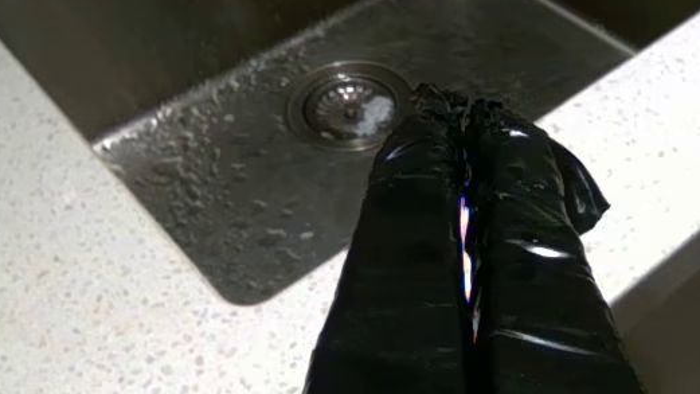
Say the depth of the point at (319, 257). Answer in a sentence.
=> The depth of the point at (319, 257) is 667 millimetres.
Can you estimate how far the point at (542, 354) is from the point at (642, 55)? Answer in a sentence.
=> The distance separating the point at (642, 55) and the point at (542, 354) is roughly 414 millimetres.
which one closer to camera, the point at (683, 203) or the point at (542, 354)? Answer in a sentence.
=> Comparing the point at (683, 203) with the point at (542, 354), the nearer to the camera is the point at (542, 354).
